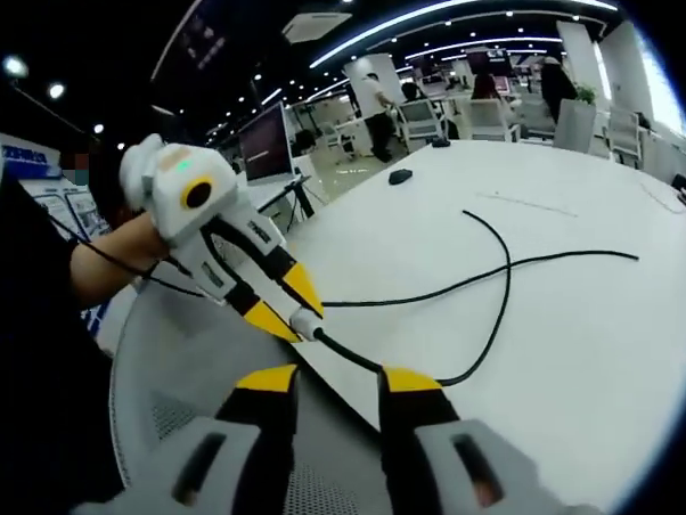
Q: So is the gland at (304, 321) further from the camera than 400 millimetres, would you say? (Y/N)
A: N
Q: Tell me the distance from the viewpoint to the spot at pixel (318, 383). Give it in mm.
A: 306
Q: The spot at pixel (188, 395) is less than 210 millimetres from camera, true? (Y/N)
A: N
Q: Given the spot at pixel (388, 304) and the spot at pixel (383, 179), return the one farther from the camera.
A: spot at pixel (383, 179)
Q: how far away is the spot at pixel (378, 113) from the gland at (304, 321)
Give it in mm.
A: 3891
